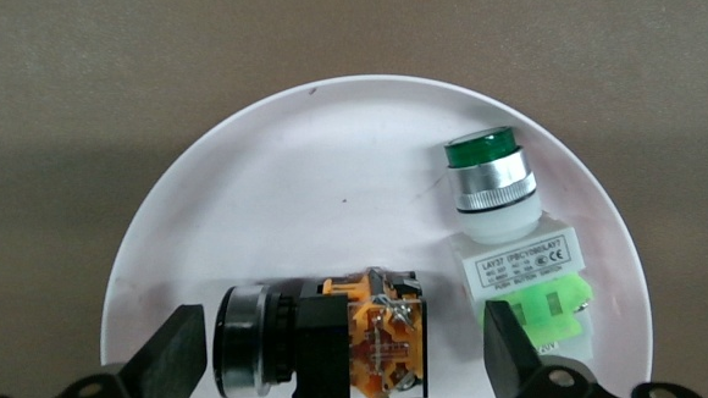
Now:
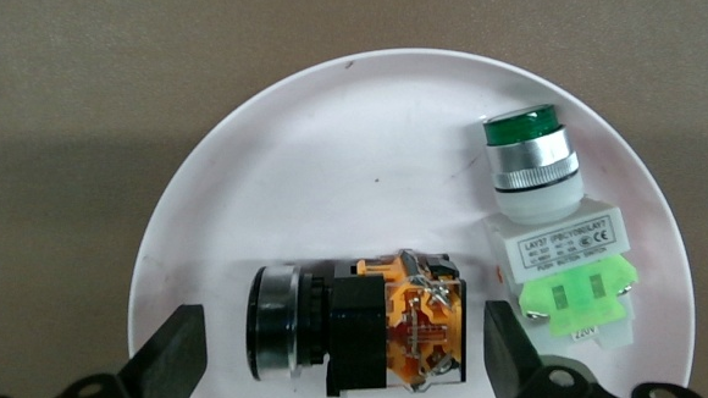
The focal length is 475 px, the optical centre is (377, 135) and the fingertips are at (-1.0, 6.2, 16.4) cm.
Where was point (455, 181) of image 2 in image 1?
[421, 200]
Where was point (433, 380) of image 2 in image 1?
[397, 396]
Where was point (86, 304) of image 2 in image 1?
[61, 325]
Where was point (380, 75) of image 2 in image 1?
[346, 99]
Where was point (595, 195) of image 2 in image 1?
[553, 214]
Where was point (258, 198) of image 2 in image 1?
[229, 219]
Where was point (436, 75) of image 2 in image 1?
[400, 98]
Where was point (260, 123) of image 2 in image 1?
[230, 147]
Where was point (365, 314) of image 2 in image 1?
[329, 333]
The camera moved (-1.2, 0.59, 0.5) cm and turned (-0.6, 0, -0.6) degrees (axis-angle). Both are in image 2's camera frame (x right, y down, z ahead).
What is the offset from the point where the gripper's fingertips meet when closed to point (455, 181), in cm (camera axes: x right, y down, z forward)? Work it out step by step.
In image 1: (421, 200)
Lens distortion: small
With the camera's turn undone = (421, 200) rotated by (0.6, 0, 0.6) degrees = (420, 195)
Disparity in x = 420 - 455 = -35 px
Pixels from centre = 420 - 377 = 43 px
Depth = (focal length * move right - pixels from centre * move ahead) / disparity = (475 * (-1.2) - 43 * 0.5) / (-35) = (-570 - 21.5) / (-35) = -591.5 / (-35) = 16.9 cm
Right of the camera = (x - centre x) * depth / focal length = (455 - 377) * 16.9 / 475 = 2.8 cm
Down from the camera = (y - centre y) * depth / focal length = (181 - 135) * 16.9 / 475 = 1.6 cm
Offset = (right, down, depth) - fingertips = (2.8, 1.6, 16.9) - (-1.0, 6.2, 16.4) = (3.8, -4.6, 0.5) cm
Is that point where the fingertips would close? no
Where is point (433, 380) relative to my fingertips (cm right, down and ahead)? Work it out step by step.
In image 1: (397, 396)
Lens distortion: small
With the camera's turn undone = (397, 396) rotated by (0.6, 0, 0.6) degrees = (394, 390)
Disparity in x = 394 - 433 = -39 px
Pixels from centre = 394 - 377 = 17 px
Depth = (focal length * move right - pixels from centre * move ahead) / disparity = (475 * (-1.2) - 17 * 0.5) / (-39) = (-570 - 8.5) / (-39) = -578.5 / (-39) = 14.8 cm
Right of the camera = (x - centre x) * depth / focal length = (433 - 377) * 14.8 / 475 = 1.7 cm
Down from the camera = (y - centre y) * depth / focal length = (380 - 135) * 14.8 / 475 = 7.6 cm
Offset = (right, down, depth) - fingertips = (1.7, 7.6, 14.8) - (-1.0, 6.2, 16.4) = (2.7, 1.4, -1.6) cm
Is that point where the fingertips would close? maybe
